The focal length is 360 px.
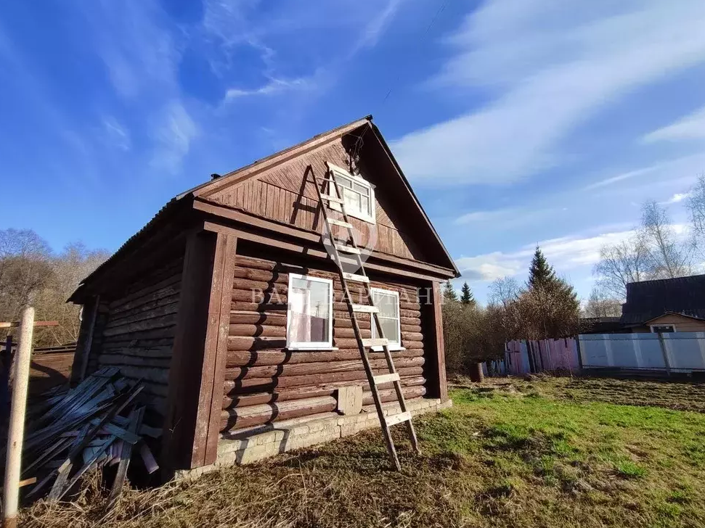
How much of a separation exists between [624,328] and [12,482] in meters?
33.7

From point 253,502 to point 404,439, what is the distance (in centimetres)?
316

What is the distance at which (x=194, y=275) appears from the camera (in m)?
5.38

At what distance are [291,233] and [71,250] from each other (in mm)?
55484

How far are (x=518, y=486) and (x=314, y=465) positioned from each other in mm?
2741

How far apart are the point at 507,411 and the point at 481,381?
27.5ft

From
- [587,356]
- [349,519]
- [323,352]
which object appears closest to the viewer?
[349,519]

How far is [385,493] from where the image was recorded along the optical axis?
434cm

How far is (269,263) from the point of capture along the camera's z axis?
6.60 metres

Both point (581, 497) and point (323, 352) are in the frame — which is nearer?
point (581, 497)

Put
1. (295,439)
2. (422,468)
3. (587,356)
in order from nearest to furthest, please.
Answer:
1. (422,468)
2. (295,439)
3. (587,356)

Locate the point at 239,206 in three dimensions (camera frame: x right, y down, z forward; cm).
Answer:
(-189, -97, 597)

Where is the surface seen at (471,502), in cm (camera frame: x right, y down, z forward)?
(138, 277, 416)

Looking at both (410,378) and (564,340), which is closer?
(410,378)

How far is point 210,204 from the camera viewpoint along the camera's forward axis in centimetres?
538

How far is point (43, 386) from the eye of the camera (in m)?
13.5

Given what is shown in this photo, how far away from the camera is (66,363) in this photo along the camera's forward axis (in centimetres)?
1450

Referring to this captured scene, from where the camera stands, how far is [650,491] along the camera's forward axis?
4497 millimetres

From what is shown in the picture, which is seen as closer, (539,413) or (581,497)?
(581,497)

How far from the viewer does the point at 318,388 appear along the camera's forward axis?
6881 millimetres

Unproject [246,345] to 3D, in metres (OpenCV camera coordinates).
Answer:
(-1.79, 1.38, 6.01)

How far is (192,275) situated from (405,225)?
616cm

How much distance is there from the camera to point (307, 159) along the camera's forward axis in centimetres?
757
